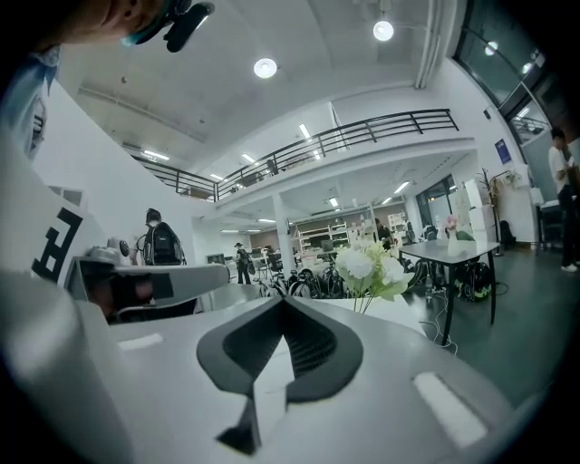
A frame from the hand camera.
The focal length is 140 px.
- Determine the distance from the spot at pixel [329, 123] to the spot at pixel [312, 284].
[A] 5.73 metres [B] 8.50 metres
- [A] 5.73 metres
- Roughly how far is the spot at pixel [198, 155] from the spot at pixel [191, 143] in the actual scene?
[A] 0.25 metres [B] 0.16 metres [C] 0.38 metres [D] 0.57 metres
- [D] 0.57 metres
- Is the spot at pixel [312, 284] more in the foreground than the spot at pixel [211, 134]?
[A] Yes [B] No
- [A] Yes
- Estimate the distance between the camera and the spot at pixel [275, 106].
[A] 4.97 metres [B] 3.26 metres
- [B] 3.26 metres
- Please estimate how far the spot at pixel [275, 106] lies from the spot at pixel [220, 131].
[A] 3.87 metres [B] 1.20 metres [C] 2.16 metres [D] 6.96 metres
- [C] 2.16 metres
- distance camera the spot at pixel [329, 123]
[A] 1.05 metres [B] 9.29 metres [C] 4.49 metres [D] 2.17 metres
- [C] 4.49 metres
